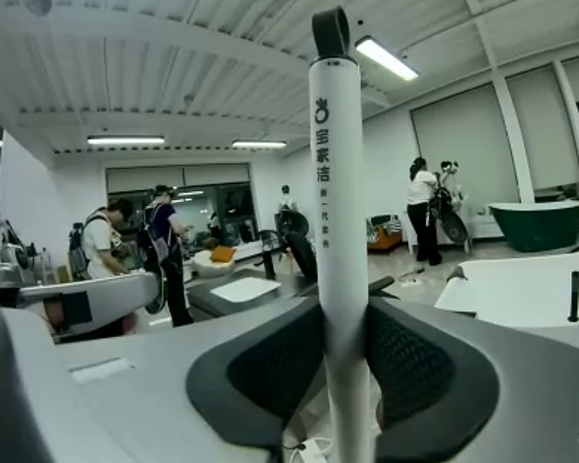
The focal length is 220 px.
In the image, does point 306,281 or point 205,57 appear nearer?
point 306,281

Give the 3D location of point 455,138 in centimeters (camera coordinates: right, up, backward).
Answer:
(260.0, 141.2, -269.2)

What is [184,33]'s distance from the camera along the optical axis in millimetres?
1405

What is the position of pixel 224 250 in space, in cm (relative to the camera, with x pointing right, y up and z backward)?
(-140.0, -41.6, -502.0)

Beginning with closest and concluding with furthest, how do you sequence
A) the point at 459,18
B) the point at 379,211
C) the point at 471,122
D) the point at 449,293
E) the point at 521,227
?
the point at 449,293 → the point at 459,18 → the point at 521,227 → the point at 471,122 → the point at 379,211

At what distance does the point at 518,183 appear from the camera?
6.762 ft

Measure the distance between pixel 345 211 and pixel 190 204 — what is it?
5424mm

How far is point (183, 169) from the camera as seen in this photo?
480.5cm

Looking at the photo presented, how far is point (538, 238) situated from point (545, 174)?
1057 millimetres

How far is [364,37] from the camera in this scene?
1416mm

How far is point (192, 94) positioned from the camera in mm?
2585

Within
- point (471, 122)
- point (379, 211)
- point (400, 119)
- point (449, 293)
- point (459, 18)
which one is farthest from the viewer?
point (379, 211)

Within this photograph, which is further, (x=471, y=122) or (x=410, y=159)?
(x=410, y=159)

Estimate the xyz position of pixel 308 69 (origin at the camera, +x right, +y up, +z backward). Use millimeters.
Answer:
(131, 1829, -2124)

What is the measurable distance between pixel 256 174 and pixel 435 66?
4.52 metres

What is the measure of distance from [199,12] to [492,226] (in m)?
4.34

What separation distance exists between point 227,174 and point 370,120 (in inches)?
136.53

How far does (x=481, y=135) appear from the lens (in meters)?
2.35

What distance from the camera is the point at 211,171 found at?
507.8 cm

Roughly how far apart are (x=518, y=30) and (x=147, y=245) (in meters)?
4.84

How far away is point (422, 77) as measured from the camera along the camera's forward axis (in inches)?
98.67

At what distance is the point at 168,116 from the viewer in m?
3.03

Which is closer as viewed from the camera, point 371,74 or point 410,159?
point 371,74
